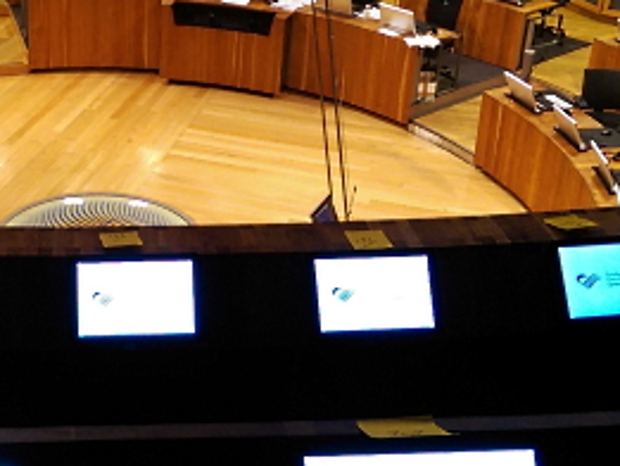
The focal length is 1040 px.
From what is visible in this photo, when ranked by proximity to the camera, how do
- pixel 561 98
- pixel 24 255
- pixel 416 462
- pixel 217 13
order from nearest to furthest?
pixel 416 462
pixel 24 255
pixel 561 98
pixel 217 13

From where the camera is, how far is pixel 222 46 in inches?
378

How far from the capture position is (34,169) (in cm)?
757

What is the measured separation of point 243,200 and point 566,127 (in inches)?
84.6

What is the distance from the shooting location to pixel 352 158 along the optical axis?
8.46 meters

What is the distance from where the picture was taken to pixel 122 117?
350 inches

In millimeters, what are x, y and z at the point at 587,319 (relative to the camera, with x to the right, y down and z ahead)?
(683, 215, 2828)

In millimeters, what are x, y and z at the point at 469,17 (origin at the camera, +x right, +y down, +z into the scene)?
(1513, -2100, 10543)

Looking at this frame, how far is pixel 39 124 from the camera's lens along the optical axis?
8.47 meters

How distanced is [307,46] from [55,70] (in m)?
2.45

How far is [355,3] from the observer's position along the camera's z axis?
10.3 metres

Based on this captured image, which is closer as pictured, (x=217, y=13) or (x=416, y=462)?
(x=416, y=462)

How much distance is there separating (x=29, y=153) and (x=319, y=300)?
225 inches

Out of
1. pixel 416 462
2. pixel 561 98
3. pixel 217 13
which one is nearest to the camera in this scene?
pixel 416 462

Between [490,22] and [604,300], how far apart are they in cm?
783

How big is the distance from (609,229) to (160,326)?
4.10 feet

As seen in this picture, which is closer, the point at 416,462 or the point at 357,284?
the point at 416,462

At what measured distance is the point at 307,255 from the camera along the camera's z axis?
8.79 feet

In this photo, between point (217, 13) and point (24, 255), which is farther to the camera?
point (217, 13)

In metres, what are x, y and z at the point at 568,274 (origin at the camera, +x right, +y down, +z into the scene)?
(0.65, 0.10, 2.86)

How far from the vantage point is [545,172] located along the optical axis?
24.2ft

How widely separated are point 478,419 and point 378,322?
343mm

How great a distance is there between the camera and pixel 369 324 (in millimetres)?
2676
